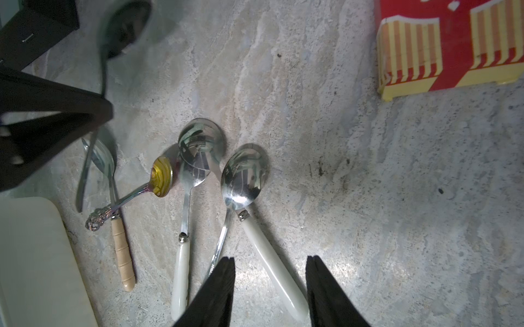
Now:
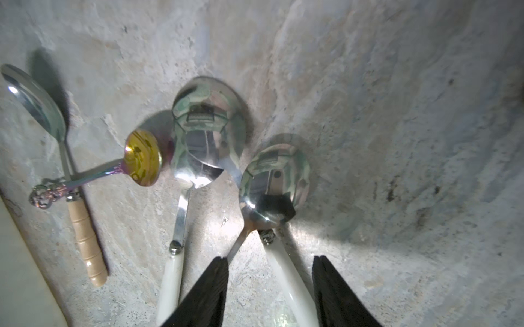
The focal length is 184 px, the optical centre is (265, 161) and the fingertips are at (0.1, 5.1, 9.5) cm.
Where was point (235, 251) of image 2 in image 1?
[226, 239]
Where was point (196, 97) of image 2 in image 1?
[191, 130]
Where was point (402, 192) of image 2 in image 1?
[327, 167]
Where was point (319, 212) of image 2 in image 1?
[278, 194]
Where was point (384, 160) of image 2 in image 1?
[310, 148]
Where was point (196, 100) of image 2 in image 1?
[191, 131]
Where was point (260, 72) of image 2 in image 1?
[229, 109]
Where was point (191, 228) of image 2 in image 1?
[194, 226]
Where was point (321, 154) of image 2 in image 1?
[272, 152]
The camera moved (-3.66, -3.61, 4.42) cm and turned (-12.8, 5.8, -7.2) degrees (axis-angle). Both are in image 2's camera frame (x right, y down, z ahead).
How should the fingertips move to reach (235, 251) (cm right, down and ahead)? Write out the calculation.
In image 1: (226, 239)
Lens distortion: small
Corrected for the turn = (226, 239) rotated by (12.8, -5.8, 7.2) degrees = (202, 189)
Parallax in y = 189 - 251 = -62 px
Pixels from centre = 189 - 161 = 28 px
Depth = (focal length · move down - pixels from centre · move ahead) / parallax = (184 · (-3.61) - 28 · 4.42) / (-62) = (-664.24 - 123.76) / (-62) = -788 / (-62) = 12.7 cm
Right of the camera ≈ -2.1 cm
Down from the camera ≈ 5.8 cm
From the fingertips = (right, down, depth) - fingertips = (-2.1, 5.8, 12.7) - (0.1, 5.1, 9.5) = (-2.2, 0.7, 3.2) cm
Would closing now pinch that exact spot? no
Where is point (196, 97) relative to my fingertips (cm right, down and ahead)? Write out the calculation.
In image 1: (191, 130)
Lens distortion: small
Corrected for the turn = (191, 130) rotated by (12.8, -5.8, 7.2) degrees = (170, 71)
Parallax in x = 170 - 196 = -26 px
Pixels from centre = 170 - 265 = -95 px
Depth = (focal length · move right - pixels from centre · move ahead) / parallax = (184 · (-3.66) - (-95) · 4.42) / (-26) = (-673.44 - (-419.9)) / (-26) = -253.54 / (-26) = 9.8 cm
Right of the camera ≈ -3.7 cm
Down from the camera ≈ -3.2 cm
From the fingertips = (right, down, depth) - fingertips = (-3.7, -3.2, 9.8) - (0.1, 5.1, 9.5) = (-3.8, -8.3, 0.3) cm
Would closing now pinch that exact spot? no
